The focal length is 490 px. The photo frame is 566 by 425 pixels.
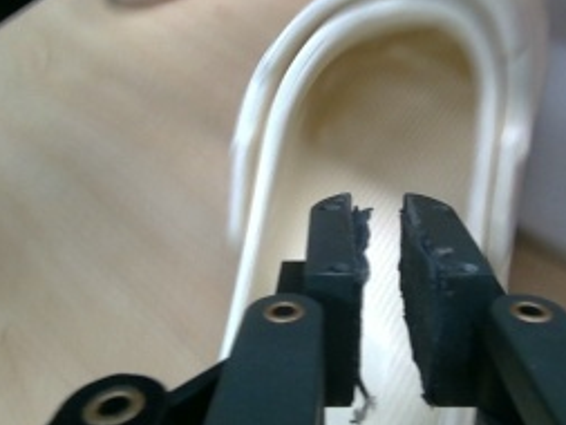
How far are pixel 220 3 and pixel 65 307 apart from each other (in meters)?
0.230

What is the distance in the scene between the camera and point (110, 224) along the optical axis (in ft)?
0.876

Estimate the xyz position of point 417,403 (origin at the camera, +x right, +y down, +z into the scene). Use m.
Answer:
(0.050, 0.071, 0.176)

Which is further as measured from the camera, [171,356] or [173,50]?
[173,50]

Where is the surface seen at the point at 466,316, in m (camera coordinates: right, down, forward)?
(0.029, 0.016, 0.073)

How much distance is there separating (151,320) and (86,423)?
6.98 inches

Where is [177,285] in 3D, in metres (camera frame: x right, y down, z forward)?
(-0.048, 0.034, 0.234)

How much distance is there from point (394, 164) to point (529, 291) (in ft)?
0.258

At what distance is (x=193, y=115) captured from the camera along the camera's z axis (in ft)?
0.970

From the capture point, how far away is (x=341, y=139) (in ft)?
0.735

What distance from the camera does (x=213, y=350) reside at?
212 mm

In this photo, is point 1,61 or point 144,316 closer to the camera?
point 144,316

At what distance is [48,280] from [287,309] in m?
0.220

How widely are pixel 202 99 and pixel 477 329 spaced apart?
256 mm

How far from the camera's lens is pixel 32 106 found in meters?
0.344

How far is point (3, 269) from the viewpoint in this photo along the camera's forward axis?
0.270m

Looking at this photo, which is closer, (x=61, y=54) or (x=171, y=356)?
(x=171, y=356)

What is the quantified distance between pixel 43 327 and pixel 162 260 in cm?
6.2

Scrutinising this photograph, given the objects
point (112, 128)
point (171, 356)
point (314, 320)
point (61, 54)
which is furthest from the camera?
point (61, 54)

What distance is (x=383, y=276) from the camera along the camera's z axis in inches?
8.02

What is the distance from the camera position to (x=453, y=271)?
74 millimetres

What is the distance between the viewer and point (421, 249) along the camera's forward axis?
0.273 ft

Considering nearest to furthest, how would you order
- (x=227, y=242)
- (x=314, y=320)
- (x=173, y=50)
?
1. (x=314, y=320)
2. (x=227, y=242)
3. (x=173, y=50)
